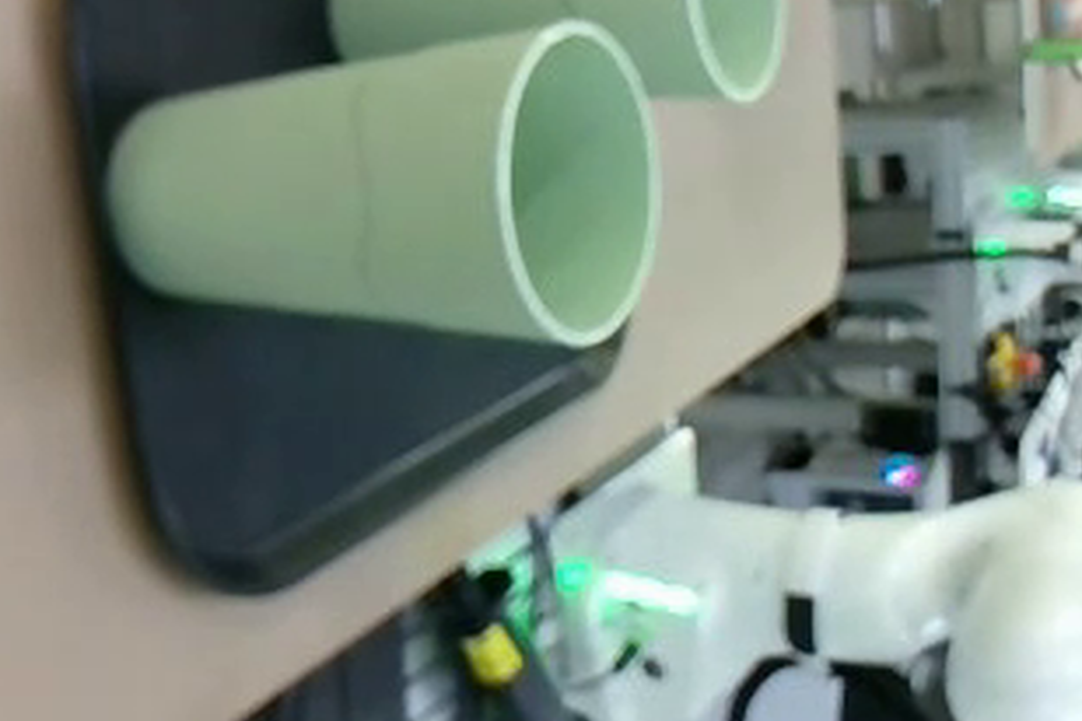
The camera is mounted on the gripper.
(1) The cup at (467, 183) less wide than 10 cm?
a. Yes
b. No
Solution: a. Yes
